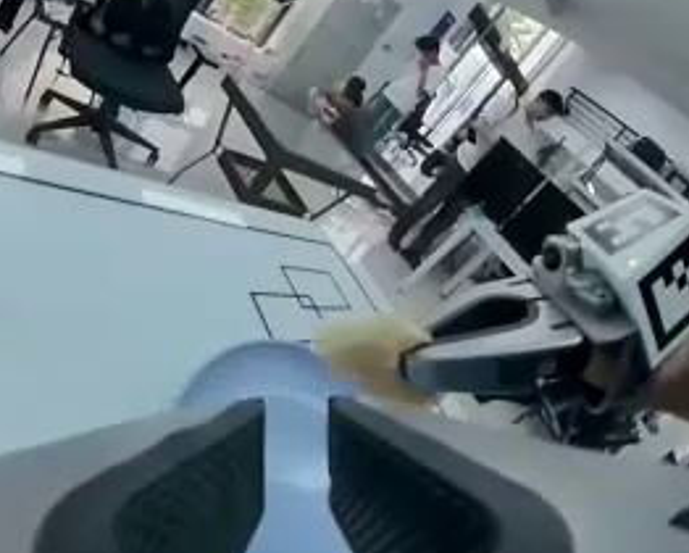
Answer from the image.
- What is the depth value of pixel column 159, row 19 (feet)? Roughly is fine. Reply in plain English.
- Pixel column 159, row 19 sits about 5ft away.
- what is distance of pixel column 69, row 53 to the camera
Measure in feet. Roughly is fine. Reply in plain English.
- I'd estimate 4ft.
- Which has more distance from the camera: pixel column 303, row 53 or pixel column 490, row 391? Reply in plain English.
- That's pixel column 303, row 53.
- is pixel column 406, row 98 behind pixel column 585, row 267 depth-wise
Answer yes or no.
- yes
